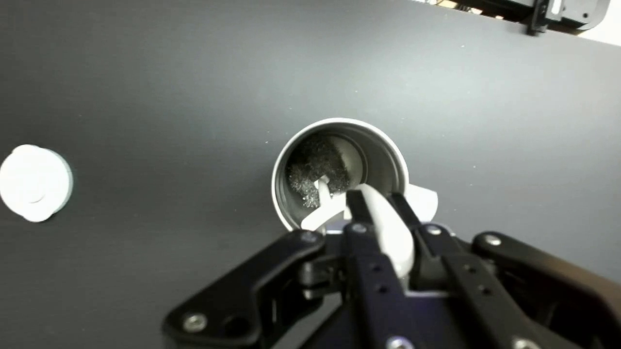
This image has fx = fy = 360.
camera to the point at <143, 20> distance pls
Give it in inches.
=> 17.9 inches
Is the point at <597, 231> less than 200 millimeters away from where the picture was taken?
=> no
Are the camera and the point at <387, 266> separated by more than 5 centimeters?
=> yes
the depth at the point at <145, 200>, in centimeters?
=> 46.1 centimeters
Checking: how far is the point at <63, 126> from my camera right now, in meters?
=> 0.459 meters
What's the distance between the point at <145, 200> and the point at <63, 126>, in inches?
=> 5.6 inches
